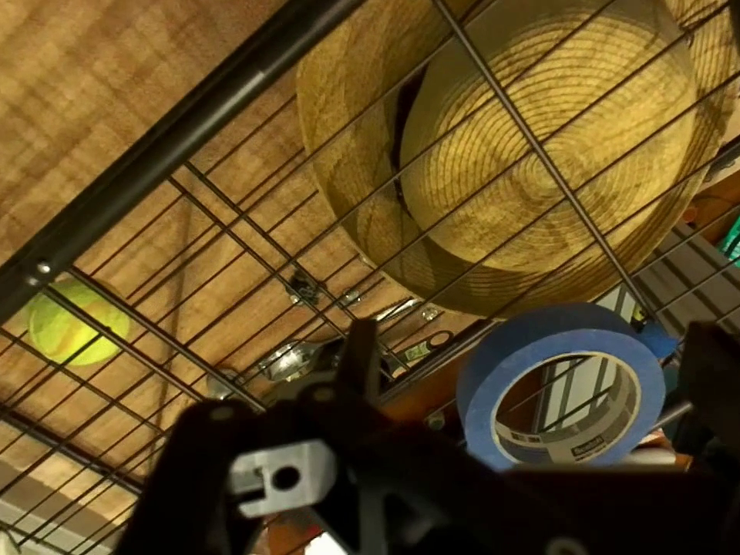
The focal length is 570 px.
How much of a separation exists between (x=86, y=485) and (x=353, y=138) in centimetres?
60.6

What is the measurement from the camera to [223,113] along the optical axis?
22.4 centimetres

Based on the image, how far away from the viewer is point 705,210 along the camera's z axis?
24.02 inches

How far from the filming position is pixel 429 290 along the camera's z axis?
410mm

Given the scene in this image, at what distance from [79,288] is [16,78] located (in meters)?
0.22

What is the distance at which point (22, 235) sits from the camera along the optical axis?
0.58m

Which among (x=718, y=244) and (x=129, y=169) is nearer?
(x=129, y=169)

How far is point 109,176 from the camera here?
0.24 meters

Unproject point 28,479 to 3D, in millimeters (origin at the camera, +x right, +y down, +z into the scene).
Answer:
(-412, 245, 729)

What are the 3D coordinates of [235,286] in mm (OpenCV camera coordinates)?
(-141, 9, 617)

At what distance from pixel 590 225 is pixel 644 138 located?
8.1cm

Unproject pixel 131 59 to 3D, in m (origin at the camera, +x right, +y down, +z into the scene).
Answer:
(-0.201, -0.185, 0.503)

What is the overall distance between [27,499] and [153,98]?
53.7cm

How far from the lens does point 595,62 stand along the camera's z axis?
278mm

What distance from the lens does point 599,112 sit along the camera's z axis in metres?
0.29

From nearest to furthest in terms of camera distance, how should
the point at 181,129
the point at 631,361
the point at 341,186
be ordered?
1. the point at 181,129
2. the point at 631,361
3. the point at 341,186

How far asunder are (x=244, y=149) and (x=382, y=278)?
0.19m

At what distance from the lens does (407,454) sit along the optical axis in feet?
0.29

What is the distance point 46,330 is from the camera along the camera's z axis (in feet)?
1.52

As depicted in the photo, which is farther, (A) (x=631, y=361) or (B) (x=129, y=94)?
(B) (x=129, y=94)

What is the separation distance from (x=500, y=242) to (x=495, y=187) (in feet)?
0.12

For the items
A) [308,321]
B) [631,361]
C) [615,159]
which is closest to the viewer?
[631,361]

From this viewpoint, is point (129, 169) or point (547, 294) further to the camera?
point (547, 294)
